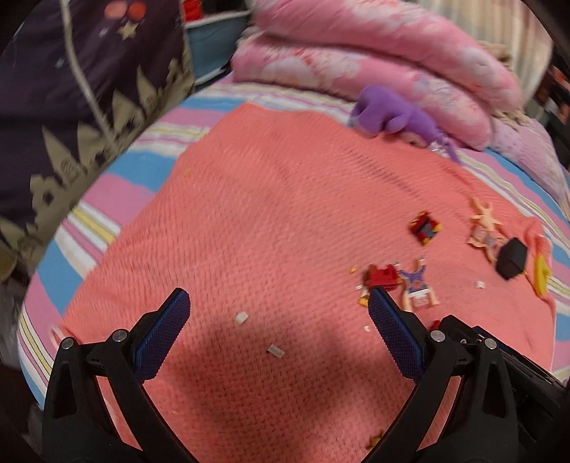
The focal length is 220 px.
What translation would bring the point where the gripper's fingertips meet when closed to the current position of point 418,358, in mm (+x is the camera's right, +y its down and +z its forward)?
(50, 13, -72)

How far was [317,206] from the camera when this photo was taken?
0.28 meters

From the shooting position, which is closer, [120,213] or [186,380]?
[186,380]

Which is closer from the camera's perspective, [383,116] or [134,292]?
[134,292]

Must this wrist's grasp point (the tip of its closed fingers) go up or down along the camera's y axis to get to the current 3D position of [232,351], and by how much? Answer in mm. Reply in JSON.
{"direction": "down", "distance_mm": 82}

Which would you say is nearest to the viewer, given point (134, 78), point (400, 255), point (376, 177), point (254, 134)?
point (400, 255)

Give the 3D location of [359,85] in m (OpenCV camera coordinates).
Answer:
(0.168, -0.310, 0.381)

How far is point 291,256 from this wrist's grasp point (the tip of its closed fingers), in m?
0.11

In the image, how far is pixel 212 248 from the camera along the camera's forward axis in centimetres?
23.6

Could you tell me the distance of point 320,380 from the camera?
0.17m

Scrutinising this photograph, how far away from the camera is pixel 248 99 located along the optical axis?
17.08 inches

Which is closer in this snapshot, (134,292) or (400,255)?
(134,292)

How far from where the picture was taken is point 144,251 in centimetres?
21.7

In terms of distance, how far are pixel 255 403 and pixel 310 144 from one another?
34.5 centimetres

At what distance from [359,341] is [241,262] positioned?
149mm

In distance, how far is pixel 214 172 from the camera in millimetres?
290

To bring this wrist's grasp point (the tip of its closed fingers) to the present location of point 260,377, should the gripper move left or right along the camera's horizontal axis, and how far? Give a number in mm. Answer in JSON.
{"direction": "left", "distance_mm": 20}

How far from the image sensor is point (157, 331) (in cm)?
7.3

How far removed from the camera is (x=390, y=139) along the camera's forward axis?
0.35 m

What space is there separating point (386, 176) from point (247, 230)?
220mm

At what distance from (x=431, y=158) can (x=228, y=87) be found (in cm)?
52.2

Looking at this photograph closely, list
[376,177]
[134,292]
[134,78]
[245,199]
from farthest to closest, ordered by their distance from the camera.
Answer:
[134,78], [376,177], [245,199], [134,292]

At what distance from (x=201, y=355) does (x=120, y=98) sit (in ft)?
3.10

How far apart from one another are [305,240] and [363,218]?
0.08m

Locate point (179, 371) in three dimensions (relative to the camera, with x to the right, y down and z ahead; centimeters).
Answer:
(-9.9, 13.7, 16.3)

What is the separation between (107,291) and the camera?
192mm

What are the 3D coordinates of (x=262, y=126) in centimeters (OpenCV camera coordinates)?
(-3.5, -18.3, 36.2)
